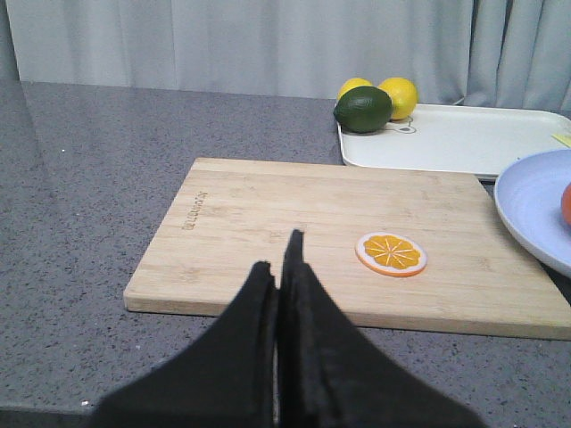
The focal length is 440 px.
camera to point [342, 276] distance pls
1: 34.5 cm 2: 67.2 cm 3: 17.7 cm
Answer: 1
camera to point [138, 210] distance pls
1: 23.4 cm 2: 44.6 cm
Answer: 2
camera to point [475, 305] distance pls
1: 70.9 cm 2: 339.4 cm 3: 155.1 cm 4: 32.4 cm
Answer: 4
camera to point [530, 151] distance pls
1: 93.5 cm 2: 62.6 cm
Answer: 2
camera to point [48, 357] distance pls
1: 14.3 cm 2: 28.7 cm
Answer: 2
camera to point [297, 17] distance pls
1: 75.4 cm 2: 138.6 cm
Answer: 1
